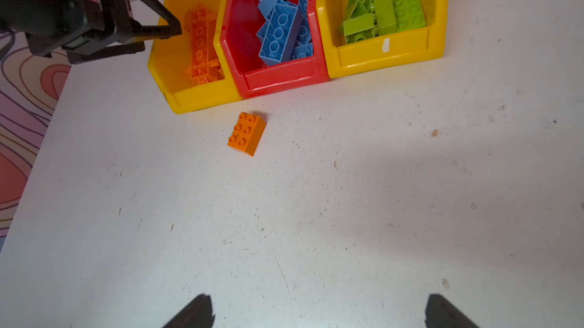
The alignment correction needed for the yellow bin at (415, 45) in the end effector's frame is 104 millimeters to the right and 93 millimeters up.
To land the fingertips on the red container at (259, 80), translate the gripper 67 millimeters to the left, 58 millimeters up and 249 millimeters forward.
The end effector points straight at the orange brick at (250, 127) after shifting 82 millimeters to the left and 5 millimeters up.
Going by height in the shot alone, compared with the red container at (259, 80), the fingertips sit lower.
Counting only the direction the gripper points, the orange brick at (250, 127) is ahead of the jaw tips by 235 millimeters.
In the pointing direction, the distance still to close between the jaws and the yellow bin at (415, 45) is 202 millimeters.
